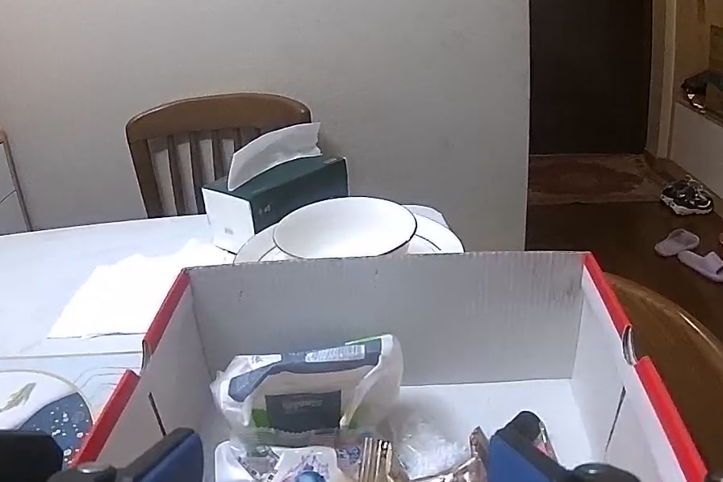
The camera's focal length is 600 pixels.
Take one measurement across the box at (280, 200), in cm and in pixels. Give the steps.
Actual size ≈ 16.5 cm
Opposite edges: (208, 220), (347, 183)
Size in pixels = √((347 - 208)² + (220 - 183)²) = 144 px
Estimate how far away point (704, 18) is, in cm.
232.2
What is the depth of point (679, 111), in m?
2.59
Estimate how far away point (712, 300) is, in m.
1.81
